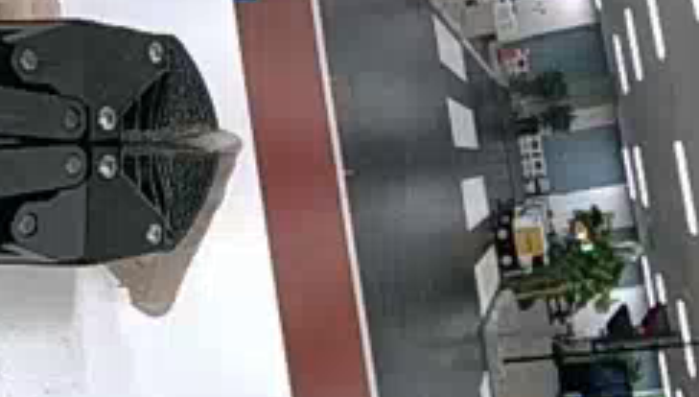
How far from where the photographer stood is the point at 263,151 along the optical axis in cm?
244.1

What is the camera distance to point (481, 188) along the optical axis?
820.2 centimetres

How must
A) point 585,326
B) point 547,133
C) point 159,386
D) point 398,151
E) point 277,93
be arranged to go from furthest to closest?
point 547,133, point 585,326, point 398,151, point 277,93, point 159,386

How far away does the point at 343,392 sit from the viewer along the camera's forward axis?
2.860 m

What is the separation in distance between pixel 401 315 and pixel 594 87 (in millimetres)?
11267

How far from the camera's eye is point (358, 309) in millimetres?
3197

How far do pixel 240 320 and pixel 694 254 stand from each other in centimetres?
884.5

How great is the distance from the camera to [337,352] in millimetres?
2854

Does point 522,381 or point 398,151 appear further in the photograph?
point 522,381

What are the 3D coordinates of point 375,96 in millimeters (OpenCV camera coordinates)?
(175, -666, 4032)

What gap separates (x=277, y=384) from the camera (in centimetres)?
60.1

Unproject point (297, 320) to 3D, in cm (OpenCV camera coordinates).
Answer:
(-19.0, 46.8, 251.9)

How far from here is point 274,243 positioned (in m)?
2.427

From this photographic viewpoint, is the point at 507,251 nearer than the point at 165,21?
No

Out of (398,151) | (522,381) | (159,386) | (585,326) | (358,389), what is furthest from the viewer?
(585,326)

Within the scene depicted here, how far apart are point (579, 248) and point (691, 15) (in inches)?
157.24

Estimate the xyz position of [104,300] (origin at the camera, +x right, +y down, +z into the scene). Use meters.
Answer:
(-0.150, 0.062, 0.418)

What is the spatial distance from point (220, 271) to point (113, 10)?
0.722 ft

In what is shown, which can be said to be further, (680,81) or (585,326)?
(585,326)

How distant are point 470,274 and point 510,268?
270.4cm

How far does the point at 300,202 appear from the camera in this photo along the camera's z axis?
2.709m

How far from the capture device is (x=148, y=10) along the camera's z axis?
499mm

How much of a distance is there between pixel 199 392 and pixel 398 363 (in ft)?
10.944
